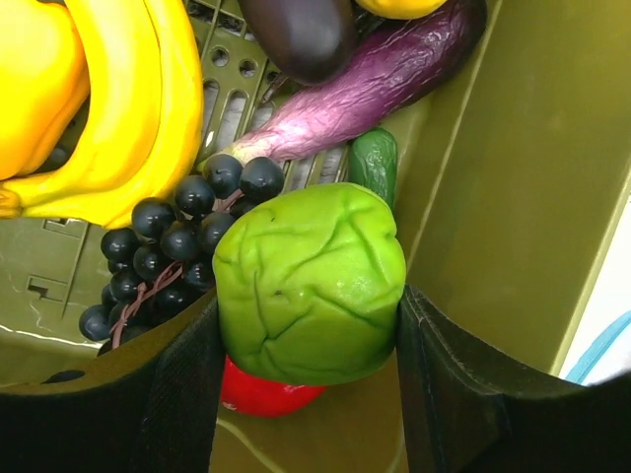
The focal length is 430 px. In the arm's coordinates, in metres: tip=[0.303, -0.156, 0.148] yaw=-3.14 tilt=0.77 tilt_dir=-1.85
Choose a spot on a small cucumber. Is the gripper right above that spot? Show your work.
Small cucumber: at (373, 157)
Where the gripper would land: (314, 294)
Error right in the picture ≈ 0.052 m
Error up in the picture ≈ 0.052 m
Picture right, in the arm's axes = (cos(yaw), sin(yaw)) = (cos(-3.14), sin(-3.14)) = (-1.000, -0.002)
Picture up, in the arm's axes = (-sin(yaw), cos(yaw)) = (0.002, -1.000)
Move = error right * picture right + error up * picture up = 0.052 * (-1.000, -0.002) + 0.052 * (0.002, -1.000) = (-0.052, -0.052) m
Goal = tip + move = (0.303, -0.156) + (-0.052, -0.052) = (0.251, -0.208) m
Distance to move = sqrt((-0.052)^2 + (-0.052)^2) = 0.074 m
Lined up (within 0.02 m)? 0.074 >= 0.02, so no
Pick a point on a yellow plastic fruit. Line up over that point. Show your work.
Yellow plastic fruit: at (1, 84)
Where the gripper would land: (314, 294)
Error right in the picture ≈ -0.108 m
Error up in the picture ≈ 0.076 m
Picture right, in the arm's axes = (cos(yaw), sin(yaw)) = (cos(-3.14), sin(-3.14)) = (-1.000, -0.002)
Picture up, in the arm's axes = (-sin(yaw), cos(yaw)) = (0.002, -1.000)
Move = error right * picture right + error up * picture up = -0.108 * (-1.000, -0.002) + 0.076 * (0.002, -1.000) = (0.108, -0.076) m
Goal = tip + move = (0.303, -0.156) + (0.108, -0.076) = (0.411, -0.232) m
Distance to move = sqrt(0.108^2 + (-0.076)^2) = 0.132 m
Lined up already (within 0.02 m)? 0.132 >= 0.02, so no
